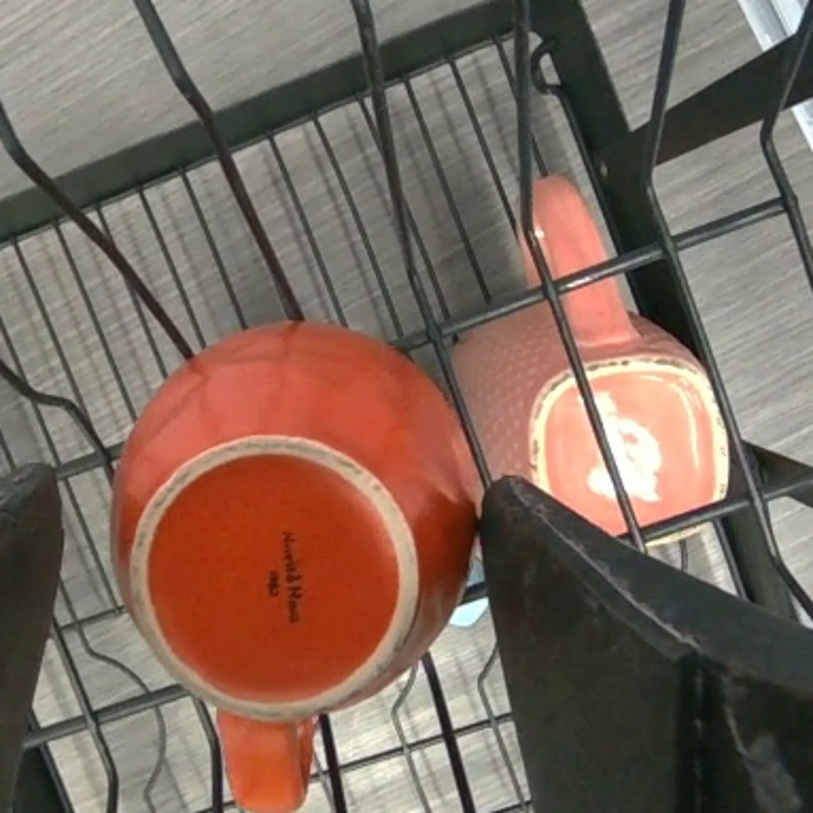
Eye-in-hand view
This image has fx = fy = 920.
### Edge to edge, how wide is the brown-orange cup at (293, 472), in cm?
5.2

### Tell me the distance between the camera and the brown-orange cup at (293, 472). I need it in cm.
11.9

